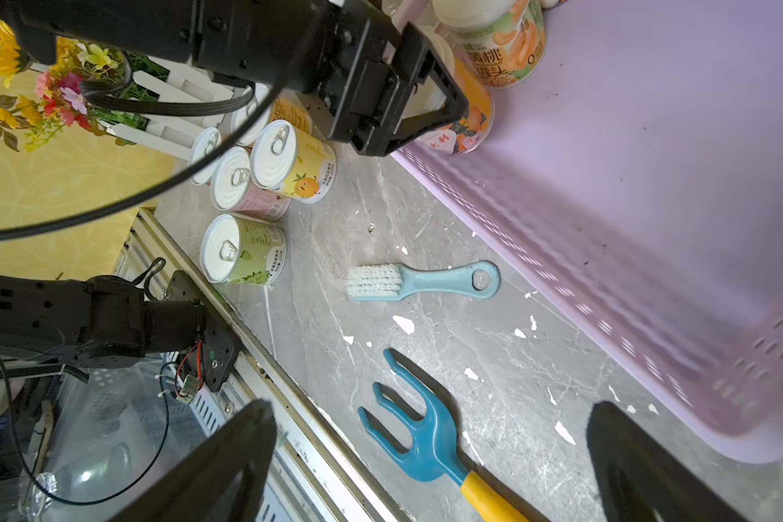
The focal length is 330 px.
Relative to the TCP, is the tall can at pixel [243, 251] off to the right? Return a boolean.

false

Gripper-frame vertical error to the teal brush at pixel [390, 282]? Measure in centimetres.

down 10.0 cm

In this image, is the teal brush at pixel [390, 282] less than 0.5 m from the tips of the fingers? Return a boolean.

true

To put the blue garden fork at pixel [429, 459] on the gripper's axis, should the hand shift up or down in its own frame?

down

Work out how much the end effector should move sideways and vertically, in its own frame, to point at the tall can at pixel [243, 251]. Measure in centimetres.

left 20.5 cm, then down 9.9 cm

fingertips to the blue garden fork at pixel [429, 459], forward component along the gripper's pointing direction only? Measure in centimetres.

10.4 cm

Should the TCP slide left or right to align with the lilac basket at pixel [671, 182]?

right

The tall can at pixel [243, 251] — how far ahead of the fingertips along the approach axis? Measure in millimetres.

259 mm

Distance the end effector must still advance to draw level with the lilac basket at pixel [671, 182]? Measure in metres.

0.167 m

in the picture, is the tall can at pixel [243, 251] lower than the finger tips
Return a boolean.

false

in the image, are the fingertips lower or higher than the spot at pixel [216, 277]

lower

